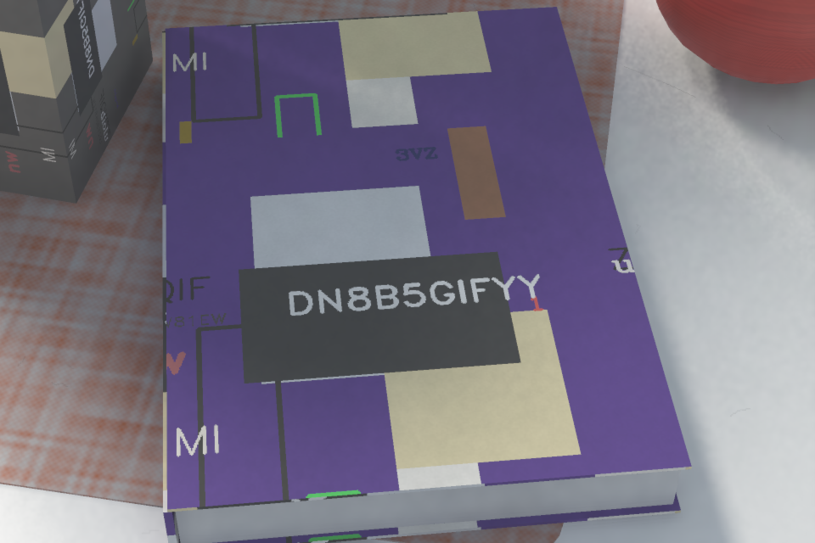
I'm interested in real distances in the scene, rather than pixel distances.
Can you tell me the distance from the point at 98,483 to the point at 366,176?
112 millimetres

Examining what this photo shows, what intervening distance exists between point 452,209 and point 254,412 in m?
0.085

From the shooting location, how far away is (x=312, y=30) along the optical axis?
470mm

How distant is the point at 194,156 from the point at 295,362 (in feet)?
0.266

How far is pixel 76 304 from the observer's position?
41.6 cm

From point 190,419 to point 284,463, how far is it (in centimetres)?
2.6

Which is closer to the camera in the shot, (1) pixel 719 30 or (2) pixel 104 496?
(2) pixel 104 496

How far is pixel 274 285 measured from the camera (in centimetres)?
39.6

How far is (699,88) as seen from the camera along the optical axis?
0.484 metres

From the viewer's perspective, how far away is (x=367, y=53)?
463 millimetres

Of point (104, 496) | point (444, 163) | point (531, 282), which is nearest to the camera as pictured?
point (104, 496)

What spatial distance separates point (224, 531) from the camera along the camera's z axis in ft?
1.181

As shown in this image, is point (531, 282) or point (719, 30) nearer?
point (531, 282)

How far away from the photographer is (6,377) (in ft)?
1.306

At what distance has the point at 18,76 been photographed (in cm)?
41.1

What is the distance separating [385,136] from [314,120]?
21mm

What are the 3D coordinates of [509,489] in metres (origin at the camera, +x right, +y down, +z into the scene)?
(0.024, 0.051, 0.361)

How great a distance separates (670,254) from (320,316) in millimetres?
106

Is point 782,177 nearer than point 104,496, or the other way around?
point 104,496

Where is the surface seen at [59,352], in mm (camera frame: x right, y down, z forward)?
(-91, 21, 404)

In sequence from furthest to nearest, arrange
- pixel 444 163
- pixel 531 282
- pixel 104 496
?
pixel 444 163 > pixel 531 282 > pixel 104 496

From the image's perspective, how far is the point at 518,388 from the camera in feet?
1.227

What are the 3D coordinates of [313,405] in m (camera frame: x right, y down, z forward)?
(-0.022, 0.032, 0.369)
